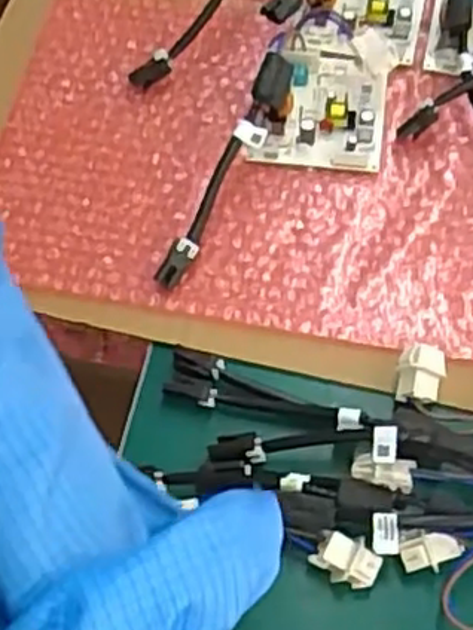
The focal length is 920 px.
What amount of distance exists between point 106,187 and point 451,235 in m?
0.216

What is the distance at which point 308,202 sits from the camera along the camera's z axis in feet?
1.880

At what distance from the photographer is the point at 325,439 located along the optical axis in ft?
1.581

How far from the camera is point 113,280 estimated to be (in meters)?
0.548

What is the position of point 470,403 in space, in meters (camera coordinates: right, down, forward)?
(0.132, 0.050, 0.509)

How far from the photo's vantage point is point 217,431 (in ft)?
1.659

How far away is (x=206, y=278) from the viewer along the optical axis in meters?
0.547

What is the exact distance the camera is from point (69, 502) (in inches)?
13.11

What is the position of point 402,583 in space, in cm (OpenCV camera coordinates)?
(8.7, 14.0, 47.2)

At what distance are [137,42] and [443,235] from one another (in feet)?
0.799

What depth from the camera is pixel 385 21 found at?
63.1 cm

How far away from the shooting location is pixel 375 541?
44.7cm

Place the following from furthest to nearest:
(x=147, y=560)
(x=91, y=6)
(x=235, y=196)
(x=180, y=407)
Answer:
(x=91, y=6) → (x=235, y=196) → (x=180, y=407) → (x=147, y=560)

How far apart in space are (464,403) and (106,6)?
0.366 metres

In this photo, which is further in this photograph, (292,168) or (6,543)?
(292,168)

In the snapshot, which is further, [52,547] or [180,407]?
[180,407]

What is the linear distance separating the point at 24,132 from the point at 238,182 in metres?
0.142

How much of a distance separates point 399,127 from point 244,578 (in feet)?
1.216

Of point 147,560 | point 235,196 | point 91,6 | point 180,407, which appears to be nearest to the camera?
point 147,560

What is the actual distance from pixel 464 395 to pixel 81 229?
249mm

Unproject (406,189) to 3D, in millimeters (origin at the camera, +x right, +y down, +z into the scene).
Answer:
(107, -79, 577)

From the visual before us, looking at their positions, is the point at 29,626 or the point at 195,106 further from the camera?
the point at 195,106

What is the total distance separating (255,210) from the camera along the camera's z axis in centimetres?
57.0
